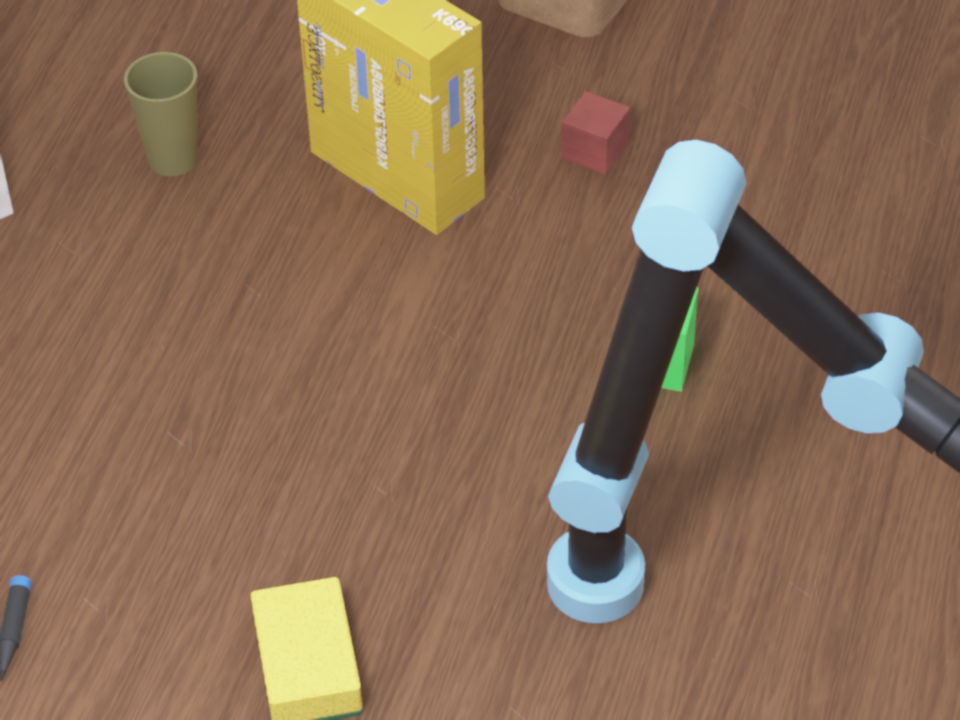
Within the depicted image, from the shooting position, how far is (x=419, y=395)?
220.8 cm

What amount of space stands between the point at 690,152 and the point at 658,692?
0.51m

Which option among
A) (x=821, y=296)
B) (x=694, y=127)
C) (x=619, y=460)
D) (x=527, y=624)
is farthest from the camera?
(x=694, y=127)

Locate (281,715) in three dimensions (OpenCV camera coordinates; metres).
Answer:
(-0.155, 0.278, 1.967)

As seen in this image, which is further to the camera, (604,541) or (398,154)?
(398,154)

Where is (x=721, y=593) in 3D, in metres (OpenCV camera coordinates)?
(0.198, 0.191, 2.063)

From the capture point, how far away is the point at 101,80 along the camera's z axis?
2.48m

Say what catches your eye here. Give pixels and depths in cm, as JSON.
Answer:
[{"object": "box", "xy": [398, 101], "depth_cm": 224.6}, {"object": "cube", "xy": [595, 132], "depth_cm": 235.4}]

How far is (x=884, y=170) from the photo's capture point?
2383 mm

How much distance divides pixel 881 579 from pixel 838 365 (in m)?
0.32

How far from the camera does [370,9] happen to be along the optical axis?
221.4 cm

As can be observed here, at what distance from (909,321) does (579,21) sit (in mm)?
482

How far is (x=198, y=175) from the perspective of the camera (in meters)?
2.39

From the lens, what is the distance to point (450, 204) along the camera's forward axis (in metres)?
2.33

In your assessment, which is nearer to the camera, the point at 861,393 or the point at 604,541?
the point at 861,393

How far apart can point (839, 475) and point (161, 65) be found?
2.435 ft

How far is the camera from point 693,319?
219.7 centimetres

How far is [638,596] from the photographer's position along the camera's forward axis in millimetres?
2046
